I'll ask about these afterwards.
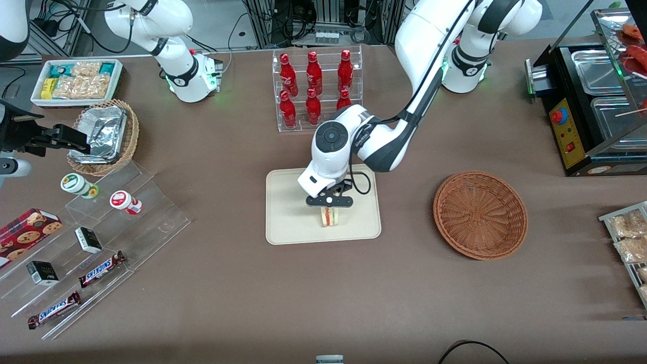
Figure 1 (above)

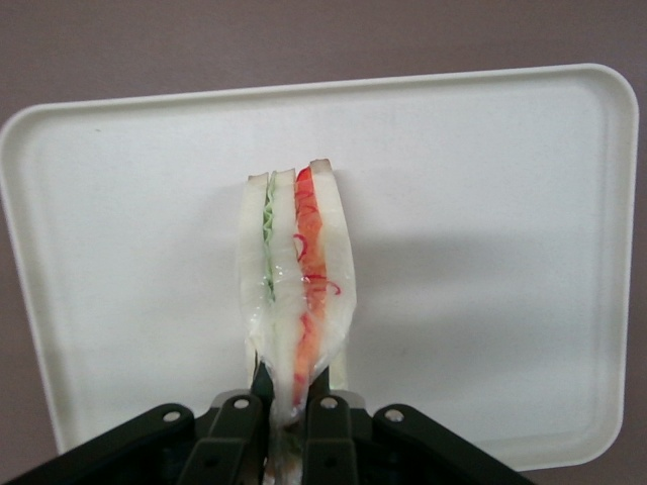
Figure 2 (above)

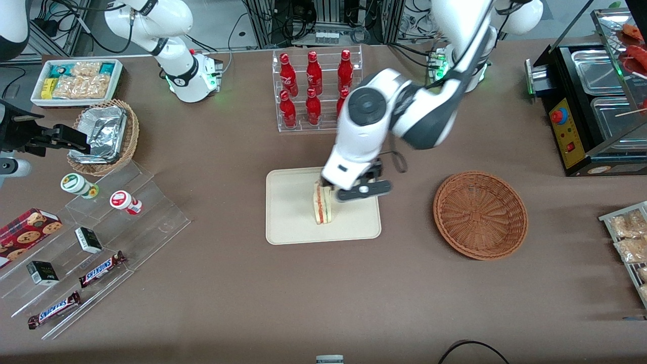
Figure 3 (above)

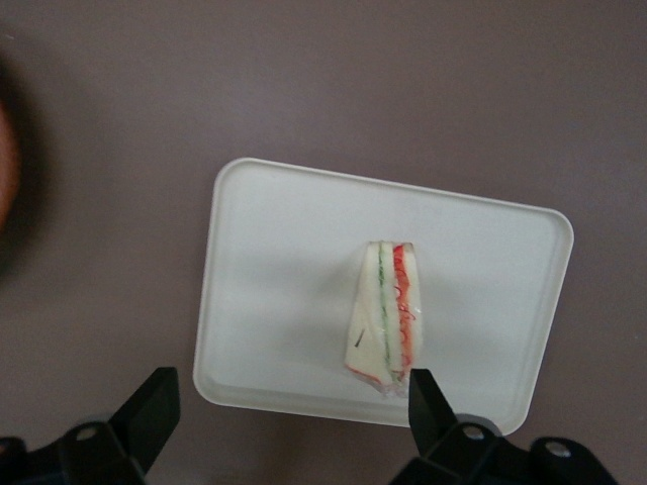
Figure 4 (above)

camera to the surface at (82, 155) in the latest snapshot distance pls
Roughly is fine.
38 centimeters
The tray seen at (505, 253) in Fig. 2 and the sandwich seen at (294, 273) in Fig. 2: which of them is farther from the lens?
the tray
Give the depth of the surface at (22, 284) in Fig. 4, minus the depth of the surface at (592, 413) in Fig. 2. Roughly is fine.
12 centimeters
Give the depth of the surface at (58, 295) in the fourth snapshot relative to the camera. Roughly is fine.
40 centimeters
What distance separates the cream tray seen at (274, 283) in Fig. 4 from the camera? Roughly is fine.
41 centimeters
